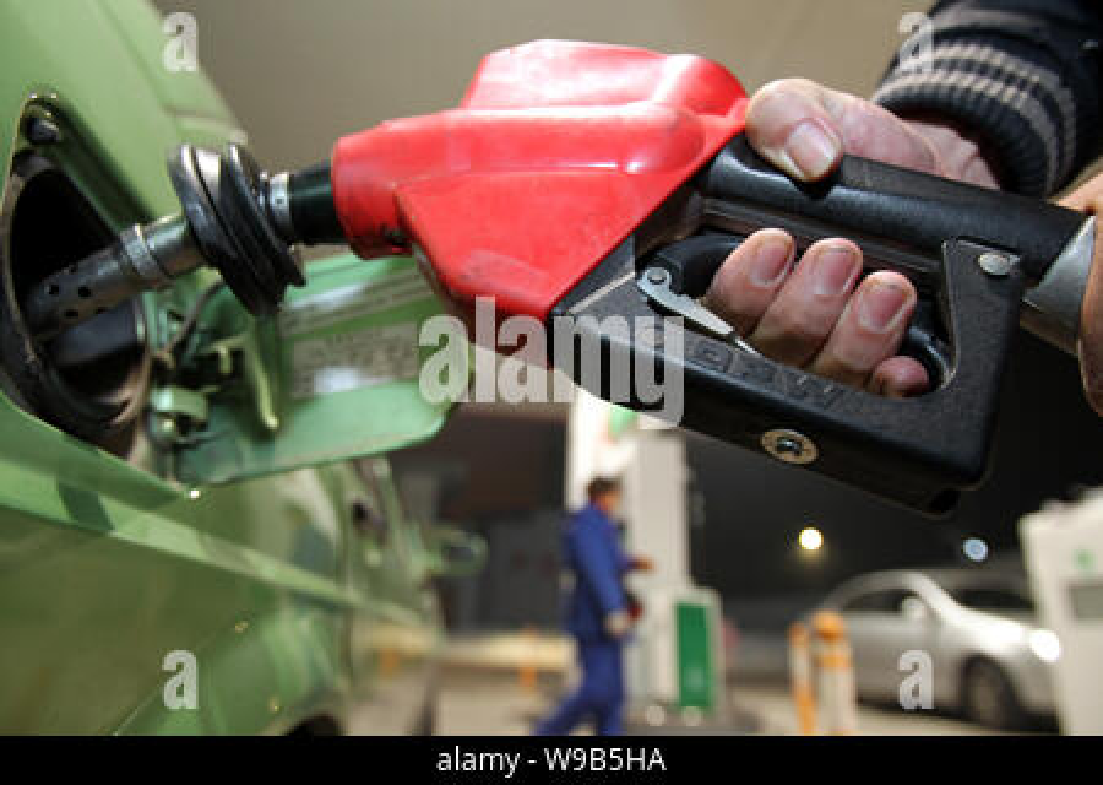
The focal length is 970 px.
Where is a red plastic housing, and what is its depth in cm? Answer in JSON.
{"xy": [535, 165], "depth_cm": 34.6}
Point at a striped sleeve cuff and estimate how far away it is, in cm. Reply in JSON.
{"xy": [993, 106], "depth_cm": 44.2}
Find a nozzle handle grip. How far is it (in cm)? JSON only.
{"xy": [898, 204], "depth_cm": 35.7}
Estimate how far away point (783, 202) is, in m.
0.36
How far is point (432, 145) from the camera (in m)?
0.35
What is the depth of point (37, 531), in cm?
29.5
